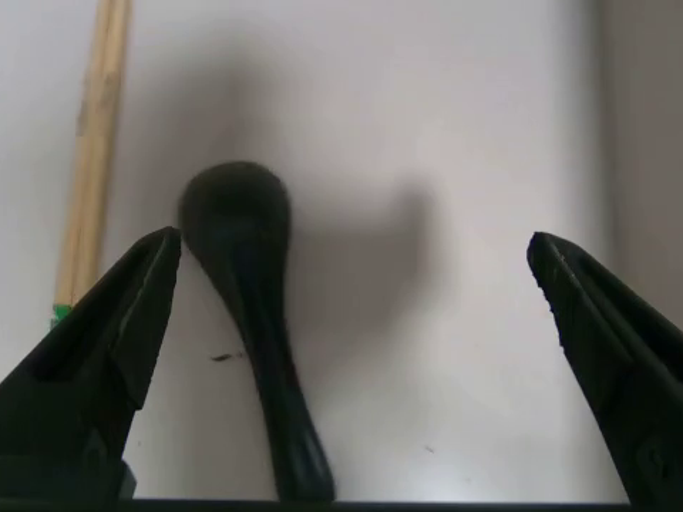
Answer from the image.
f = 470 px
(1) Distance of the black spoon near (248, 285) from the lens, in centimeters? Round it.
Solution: 17 cm
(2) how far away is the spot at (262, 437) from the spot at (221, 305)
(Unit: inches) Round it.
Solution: 2 in
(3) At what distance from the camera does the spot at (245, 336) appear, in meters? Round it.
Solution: 0.18 m
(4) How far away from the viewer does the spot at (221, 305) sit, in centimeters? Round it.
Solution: 18 cm
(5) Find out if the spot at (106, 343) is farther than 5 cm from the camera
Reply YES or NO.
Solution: YES
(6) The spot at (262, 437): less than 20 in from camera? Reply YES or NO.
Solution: YES
